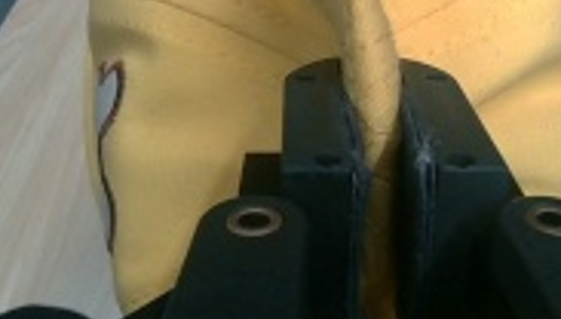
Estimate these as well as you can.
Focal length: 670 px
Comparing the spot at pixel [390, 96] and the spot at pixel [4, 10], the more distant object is the spot at pixel [4, 10].
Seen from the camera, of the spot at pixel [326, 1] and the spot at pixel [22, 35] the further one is the spot at pixel [22, 35].
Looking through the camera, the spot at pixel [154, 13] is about 0.137 meters away.
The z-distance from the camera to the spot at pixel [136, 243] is 0.139 meters.
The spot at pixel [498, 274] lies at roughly 0.073 meters from the camera.
